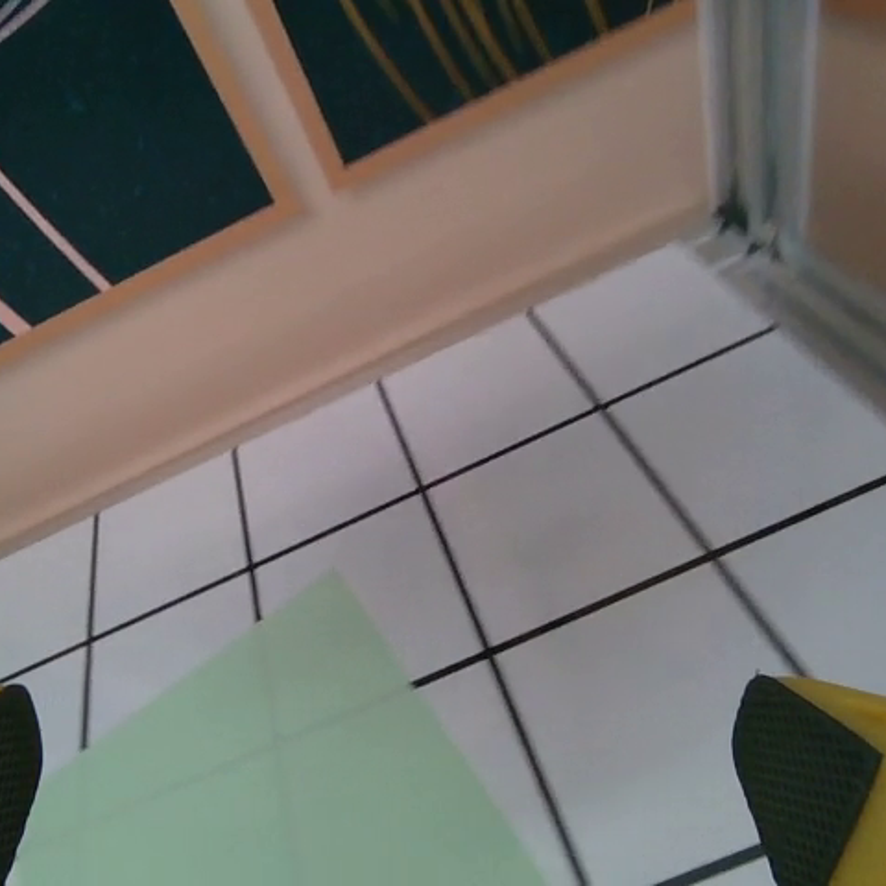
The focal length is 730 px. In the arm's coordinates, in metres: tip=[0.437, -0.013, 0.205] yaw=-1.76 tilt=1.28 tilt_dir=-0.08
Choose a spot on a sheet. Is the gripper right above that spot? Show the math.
Sheet: pixel (281, 757)
Where the gripper would land: below the picture
Error right in the picture: about -0.121 m
Error up in the picture: about 0.091 m
Picture right, in the arm's axes = (cos(yaw), sin(yaw)) = (cos(-1.76), sin(-1.76)) = (-0.188, -0.982)
Picture up, in the arm's axes = (-sin(yaw), cos(yaw)) = (0.982, -0.188)
Move = error right * picture right + error up * picture up = -0.121 * (-0.188, -0.982) + 0.091 * (0.982, -0.188) = (0.112, 0.102) m
Goal = tip + move = (0.437, -0.013) + (0.112, 0.102) = (0.549, 0.089) m
Length of the move = sqrt(0.112^2 + 0.102^2) = 0.151 m
Lined up (within 0.02 m)? 0.151 >= 0.02, so no
